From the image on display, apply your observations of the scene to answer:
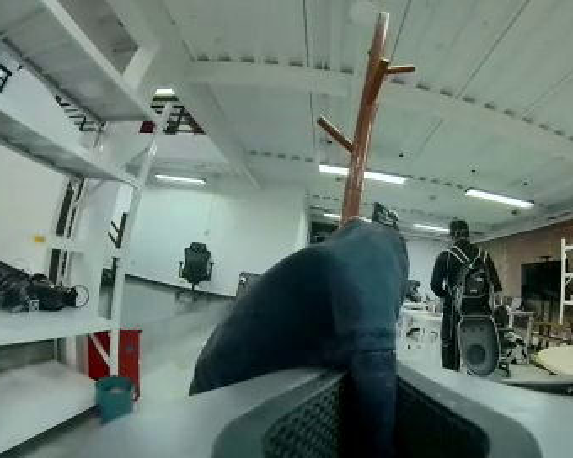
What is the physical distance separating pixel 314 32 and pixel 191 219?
415.1 centimetres

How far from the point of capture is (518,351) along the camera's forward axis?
2433 mm

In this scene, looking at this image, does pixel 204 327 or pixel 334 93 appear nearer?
pixel 334 93

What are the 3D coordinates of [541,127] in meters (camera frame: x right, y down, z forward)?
(2.533, -1.141, 1.673)

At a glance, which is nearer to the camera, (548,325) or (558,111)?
(558,111)

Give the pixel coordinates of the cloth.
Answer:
(327, 319)

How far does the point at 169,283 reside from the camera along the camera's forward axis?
5.135 meters

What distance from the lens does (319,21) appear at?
1.649 metres

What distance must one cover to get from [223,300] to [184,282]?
33.38 inches

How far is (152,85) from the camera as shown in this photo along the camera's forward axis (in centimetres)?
199.5

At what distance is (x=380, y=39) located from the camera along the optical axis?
1.575ft

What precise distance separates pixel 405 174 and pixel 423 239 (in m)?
1.478

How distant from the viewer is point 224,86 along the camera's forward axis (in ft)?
9.047

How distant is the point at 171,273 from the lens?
16.857 feet

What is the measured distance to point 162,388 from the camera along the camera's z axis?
5.927ft

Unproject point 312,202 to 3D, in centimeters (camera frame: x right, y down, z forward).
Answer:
(52.9, -54.7, 529.8)

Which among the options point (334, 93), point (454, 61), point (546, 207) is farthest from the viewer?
point (546, 207)

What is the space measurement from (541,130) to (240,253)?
16.625 ft
